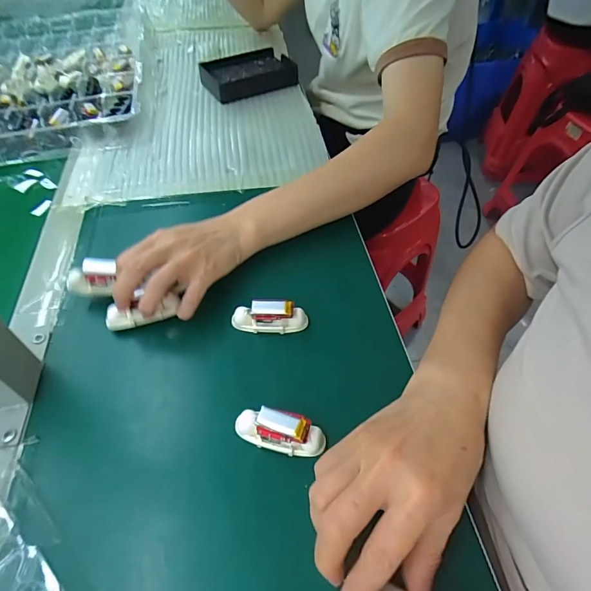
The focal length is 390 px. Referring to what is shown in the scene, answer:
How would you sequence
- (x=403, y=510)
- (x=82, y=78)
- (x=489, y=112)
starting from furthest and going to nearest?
(x=489, y=112)
(x=82, y=78)
(x=403, y=510)

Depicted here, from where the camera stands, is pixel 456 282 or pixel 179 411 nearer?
pixel 179 411

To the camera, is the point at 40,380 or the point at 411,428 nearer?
the point at 411,428

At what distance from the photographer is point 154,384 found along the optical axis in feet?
1.067

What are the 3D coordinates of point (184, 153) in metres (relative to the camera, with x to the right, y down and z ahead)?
(-0.145, -0.185, 0.511)

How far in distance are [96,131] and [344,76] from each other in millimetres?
368

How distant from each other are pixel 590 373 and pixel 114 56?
771 mm

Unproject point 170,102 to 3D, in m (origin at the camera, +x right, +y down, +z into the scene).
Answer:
(-0.194, -0.302, 0.611)

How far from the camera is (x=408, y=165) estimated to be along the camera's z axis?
41.7cm

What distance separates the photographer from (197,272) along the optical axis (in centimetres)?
33.2

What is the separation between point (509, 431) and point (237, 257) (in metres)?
0.251

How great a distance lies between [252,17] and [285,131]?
432 mm

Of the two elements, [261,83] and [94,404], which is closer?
[94,404]

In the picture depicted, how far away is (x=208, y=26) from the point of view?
79.3cm

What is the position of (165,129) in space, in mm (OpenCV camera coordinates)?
(-180, -231, 543)

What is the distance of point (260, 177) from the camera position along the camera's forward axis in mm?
478

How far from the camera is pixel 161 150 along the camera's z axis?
513 mm

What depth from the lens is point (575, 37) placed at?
133.2 centimetres

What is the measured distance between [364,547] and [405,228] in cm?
73.9

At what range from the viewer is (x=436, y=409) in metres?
0.238

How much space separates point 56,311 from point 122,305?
0.084 metres

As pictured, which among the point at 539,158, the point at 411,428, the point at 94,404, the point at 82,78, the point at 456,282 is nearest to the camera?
the point at 411,428

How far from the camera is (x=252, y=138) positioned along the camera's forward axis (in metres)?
0.527
